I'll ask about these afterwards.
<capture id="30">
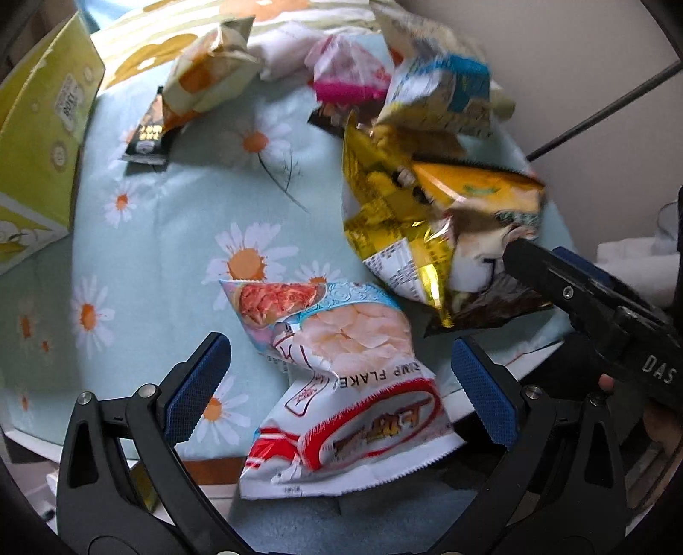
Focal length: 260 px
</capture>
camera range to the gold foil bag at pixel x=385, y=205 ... 134 mm
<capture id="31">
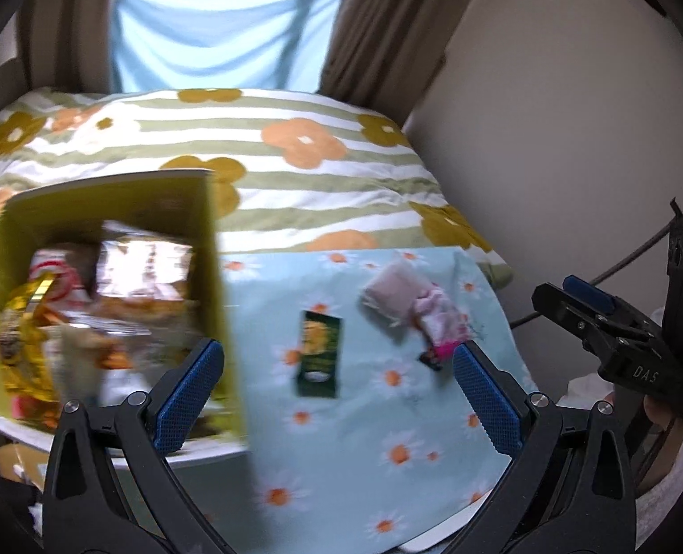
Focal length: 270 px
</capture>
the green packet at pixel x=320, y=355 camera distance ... 314 mm
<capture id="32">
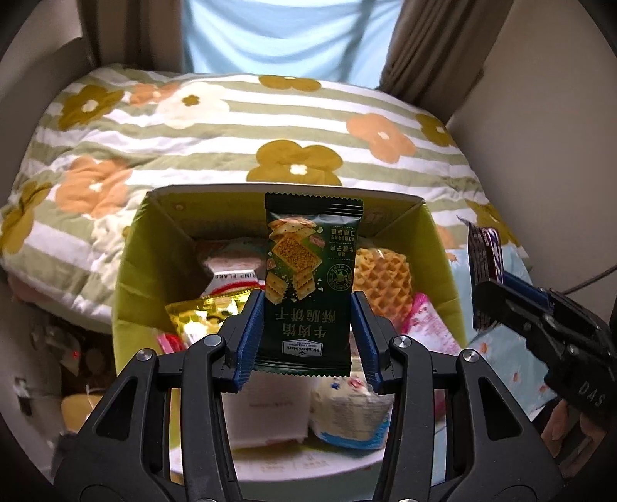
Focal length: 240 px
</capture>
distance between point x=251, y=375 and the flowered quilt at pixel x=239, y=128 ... 748 mm
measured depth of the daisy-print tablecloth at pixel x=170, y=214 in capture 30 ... 161 mm
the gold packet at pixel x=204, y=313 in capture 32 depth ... 179 mm
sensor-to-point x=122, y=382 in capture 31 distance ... 138 mm
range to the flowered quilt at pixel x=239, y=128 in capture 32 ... 698 mm
